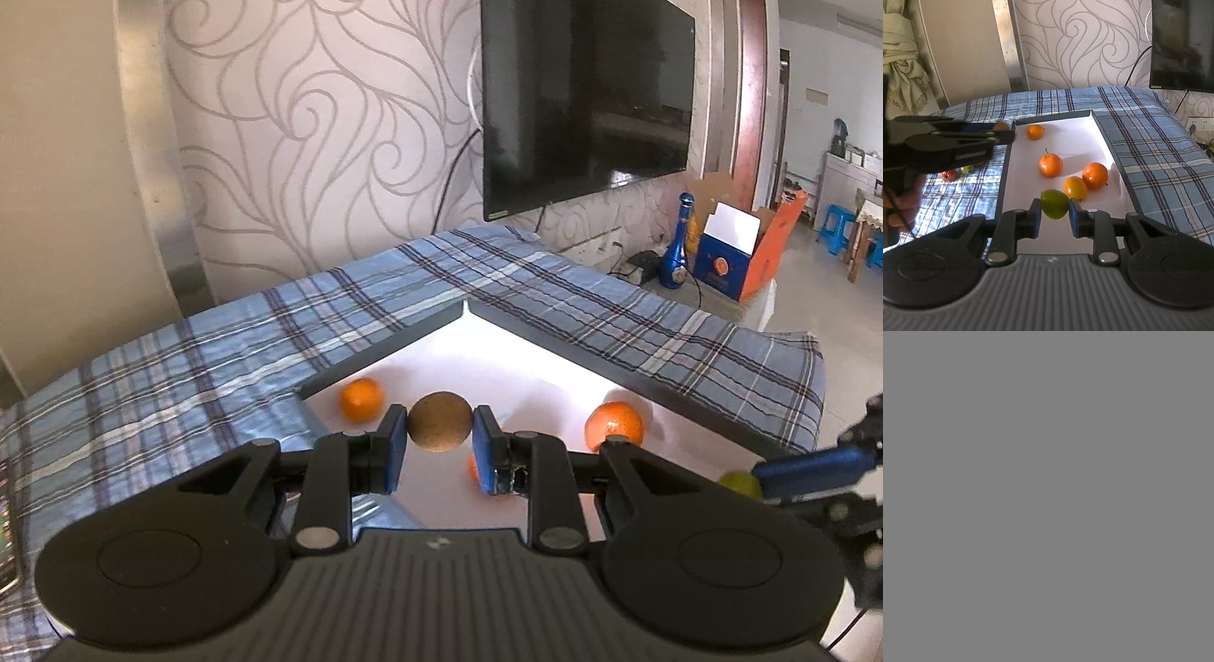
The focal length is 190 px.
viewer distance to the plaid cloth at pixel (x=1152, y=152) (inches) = 13.1
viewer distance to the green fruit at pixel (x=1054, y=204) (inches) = 5.7
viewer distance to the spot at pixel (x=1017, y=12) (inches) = 19.3
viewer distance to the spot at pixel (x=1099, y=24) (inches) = 20.1
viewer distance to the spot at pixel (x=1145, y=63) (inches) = 23.3
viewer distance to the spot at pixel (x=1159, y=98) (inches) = 20.6
